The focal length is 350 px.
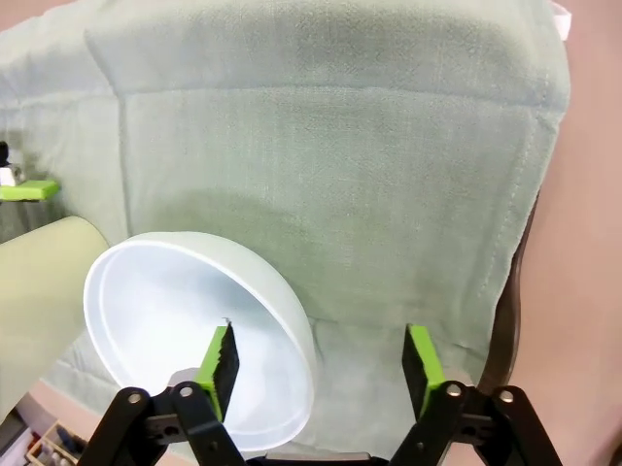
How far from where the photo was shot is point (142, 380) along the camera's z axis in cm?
15.7

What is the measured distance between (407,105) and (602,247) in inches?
4.71

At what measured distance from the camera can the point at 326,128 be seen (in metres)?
0.138

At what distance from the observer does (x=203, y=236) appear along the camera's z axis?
5.37 inches

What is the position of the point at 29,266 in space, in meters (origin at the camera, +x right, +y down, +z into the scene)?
(-0.140, 0.013, 0.135)

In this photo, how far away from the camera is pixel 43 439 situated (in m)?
2.080

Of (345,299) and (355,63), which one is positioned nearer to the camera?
(355,63)

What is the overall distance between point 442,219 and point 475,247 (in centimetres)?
1.7

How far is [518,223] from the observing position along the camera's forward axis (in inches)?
4.46

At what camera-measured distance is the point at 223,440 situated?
0.075 meters

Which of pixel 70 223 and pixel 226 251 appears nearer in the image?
pixel 226 251

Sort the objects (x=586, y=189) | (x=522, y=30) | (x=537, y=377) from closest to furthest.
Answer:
(x=522, y=30) → (x=586, y=189) → (x=537, y=377)

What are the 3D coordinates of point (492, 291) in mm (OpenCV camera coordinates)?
(71, 20, 126)

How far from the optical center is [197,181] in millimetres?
162

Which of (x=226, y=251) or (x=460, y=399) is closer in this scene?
(x=460, y=399)

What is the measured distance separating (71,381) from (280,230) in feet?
0.876

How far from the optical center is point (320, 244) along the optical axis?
157 mm

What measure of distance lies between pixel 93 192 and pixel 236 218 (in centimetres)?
9.7

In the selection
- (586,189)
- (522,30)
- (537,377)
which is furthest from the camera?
(537,377)

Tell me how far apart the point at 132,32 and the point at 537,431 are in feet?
0.656

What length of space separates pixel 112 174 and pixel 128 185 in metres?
0.014

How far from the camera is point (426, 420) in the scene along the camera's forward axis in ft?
0.269

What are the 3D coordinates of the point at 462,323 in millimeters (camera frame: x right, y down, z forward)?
(64, 36, 140)
